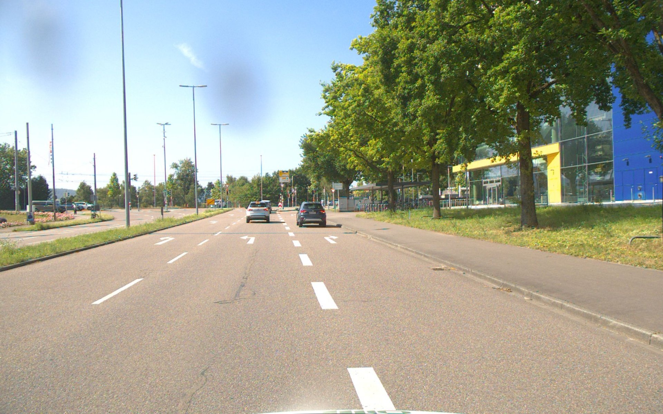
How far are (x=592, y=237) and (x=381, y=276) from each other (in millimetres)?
8101

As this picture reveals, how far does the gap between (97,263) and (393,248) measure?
30.1ft

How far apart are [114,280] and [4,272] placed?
339cm

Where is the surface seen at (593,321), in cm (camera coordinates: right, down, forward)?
(338, 148, 736)

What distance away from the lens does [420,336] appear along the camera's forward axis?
6342mm

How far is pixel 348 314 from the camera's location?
7.76 metres

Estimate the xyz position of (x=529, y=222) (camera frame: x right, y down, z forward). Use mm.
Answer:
(7488, 677, 21711)

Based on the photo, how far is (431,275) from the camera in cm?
1192

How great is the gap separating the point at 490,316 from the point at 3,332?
6.16m

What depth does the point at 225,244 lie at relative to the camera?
66.2ft

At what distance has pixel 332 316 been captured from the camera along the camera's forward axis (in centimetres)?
756

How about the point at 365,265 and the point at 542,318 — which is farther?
the point at 365,265

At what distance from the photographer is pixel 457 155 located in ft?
77.8

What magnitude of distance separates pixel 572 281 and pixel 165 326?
6878 mm

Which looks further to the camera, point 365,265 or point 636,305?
point 365,265

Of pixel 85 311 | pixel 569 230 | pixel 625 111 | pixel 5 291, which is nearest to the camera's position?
pixel 85 311

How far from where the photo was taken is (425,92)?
68.9 ft

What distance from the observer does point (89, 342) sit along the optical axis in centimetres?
618

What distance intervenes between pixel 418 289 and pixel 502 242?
8.53 m

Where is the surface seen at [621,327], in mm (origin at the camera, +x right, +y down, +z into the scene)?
(3510, 1452, 6872)

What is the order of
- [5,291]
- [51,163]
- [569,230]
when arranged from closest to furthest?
[5,291], [569,230], [51,163]

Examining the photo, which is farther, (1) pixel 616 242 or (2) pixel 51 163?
(2) pixel 51 163

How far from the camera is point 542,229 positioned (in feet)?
67.5
